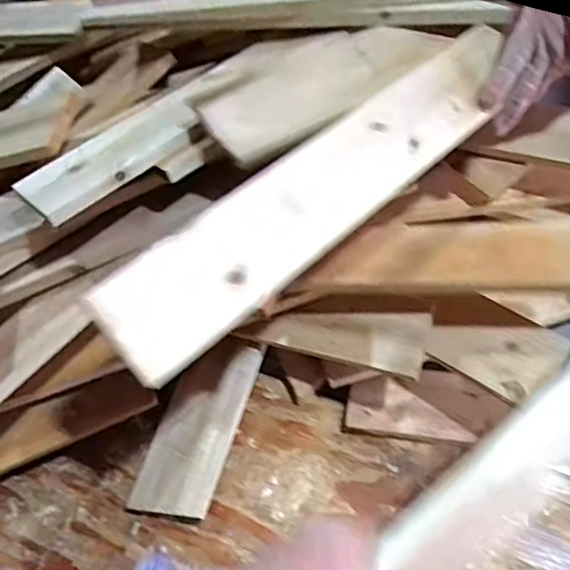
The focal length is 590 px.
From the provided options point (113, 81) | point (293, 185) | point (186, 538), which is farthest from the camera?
point (113, 81)

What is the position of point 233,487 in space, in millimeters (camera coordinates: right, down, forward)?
(-53, 208, 607)

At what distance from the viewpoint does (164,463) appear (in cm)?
59.9

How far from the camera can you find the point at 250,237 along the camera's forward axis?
45.3 centimetres

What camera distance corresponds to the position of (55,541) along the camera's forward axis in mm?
596

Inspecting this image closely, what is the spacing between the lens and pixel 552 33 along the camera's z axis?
0.546m

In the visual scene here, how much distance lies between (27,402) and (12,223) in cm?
18.2

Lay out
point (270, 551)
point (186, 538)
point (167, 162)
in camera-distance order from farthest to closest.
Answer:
point (186, 538) → point (167, 162) → point (270, 551)

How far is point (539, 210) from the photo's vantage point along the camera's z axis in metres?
0.689

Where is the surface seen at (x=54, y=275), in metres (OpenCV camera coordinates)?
(-0.221, -0.009, 0.565)

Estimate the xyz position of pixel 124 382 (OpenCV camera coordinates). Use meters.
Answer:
(-0.163, 0.099, 0.597)

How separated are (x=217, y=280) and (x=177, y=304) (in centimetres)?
3.5

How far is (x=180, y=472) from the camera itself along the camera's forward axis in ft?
1.938

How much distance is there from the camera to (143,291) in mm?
420

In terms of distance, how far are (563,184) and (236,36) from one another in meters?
0.456

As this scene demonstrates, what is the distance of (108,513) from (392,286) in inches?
14.60

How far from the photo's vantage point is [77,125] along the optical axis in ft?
2.065

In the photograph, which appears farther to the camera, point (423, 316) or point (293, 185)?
point (423, 316)

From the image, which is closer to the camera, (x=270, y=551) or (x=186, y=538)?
(x=270, y=551)

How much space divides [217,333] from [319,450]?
0.235m

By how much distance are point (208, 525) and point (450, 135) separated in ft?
1.457

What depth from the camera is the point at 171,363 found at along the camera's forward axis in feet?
1.399

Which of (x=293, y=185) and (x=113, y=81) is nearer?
(x=293, y=185)
